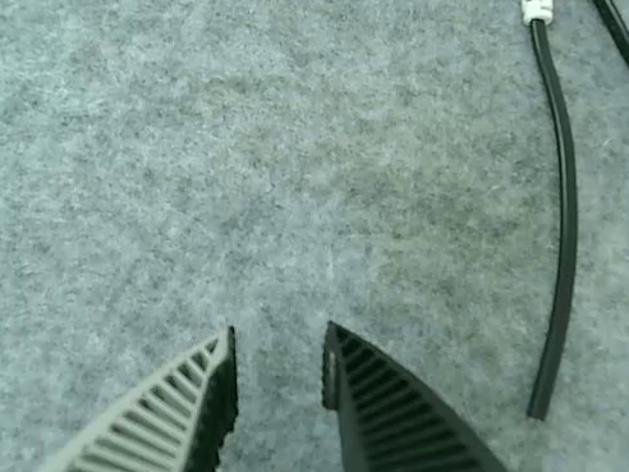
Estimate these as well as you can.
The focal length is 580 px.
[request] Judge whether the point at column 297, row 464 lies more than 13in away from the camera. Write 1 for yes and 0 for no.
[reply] 0
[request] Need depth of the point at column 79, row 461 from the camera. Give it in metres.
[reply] Somewhere near 0.085m.
